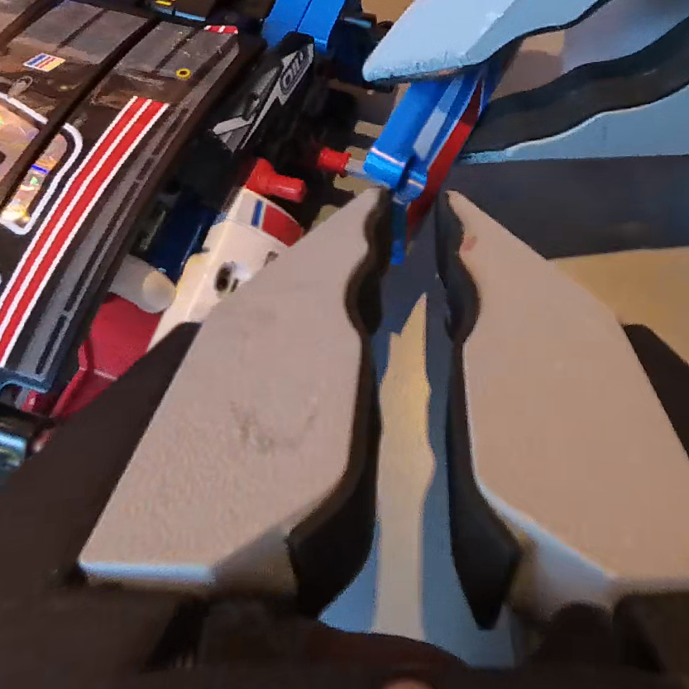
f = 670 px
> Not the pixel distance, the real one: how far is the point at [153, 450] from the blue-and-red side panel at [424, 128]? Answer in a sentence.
That's roughly 8.6 cm.
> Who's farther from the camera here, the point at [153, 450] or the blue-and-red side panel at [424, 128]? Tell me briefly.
Probably the blue-and-red side panel at [424, 128].
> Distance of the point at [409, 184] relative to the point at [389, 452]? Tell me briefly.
About 7.1 cm.
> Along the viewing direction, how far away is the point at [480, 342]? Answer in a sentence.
The camera is 9.2 cm from the point at [480, 342].
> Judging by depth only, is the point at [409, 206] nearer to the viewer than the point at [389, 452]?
Yes.
